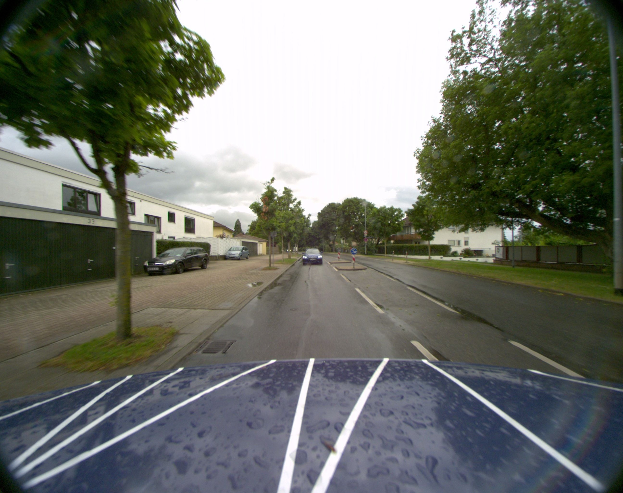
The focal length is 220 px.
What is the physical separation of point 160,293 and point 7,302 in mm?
4084

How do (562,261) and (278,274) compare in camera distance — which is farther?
(562,261)

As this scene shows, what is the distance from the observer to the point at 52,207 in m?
13.3

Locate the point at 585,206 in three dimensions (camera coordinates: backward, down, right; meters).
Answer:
(-12.25, -2.36, 15.28)

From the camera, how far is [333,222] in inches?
2315

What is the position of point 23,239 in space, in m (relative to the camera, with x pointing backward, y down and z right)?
(-7.44, -0.33, -9.82)

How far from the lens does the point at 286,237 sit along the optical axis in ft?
89.7

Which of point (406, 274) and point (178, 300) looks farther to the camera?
point (406, 274)

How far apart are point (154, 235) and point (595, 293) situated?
1983 cm

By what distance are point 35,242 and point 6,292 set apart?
5.81ft

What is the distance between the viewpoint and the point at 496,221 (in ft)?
49.6

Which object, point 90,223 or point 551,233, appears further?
point 551,233

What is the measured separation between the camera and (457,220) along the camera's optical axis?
48.3 feet

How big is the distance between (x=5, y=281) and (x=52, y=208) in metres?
9.44

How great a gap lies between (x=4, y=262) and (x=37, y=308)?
3192 millimetres

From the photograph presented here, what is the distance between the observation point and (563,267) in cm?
1579

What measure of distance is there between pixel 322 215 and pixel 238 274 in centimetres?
5083

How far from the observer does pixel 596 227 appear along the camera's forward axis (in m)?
11.4

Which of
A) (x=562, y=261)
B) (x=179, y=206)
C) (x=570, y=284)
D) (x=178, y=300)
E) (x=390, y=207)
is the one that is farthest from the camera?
(x=390, y=207)

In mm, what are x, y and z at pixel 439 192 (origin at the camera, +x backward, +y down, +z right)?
(-13677, -3536, 7924)

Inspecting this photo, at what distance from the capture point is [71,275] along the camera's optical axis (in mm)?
8902

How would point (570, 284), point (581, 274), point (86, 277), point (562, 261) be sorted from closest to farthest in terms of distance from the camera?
point (570, 284)
point (86, 277)
point (581, 274)
point (562, 261)

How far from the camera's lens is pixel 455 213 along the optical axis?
17.4 m
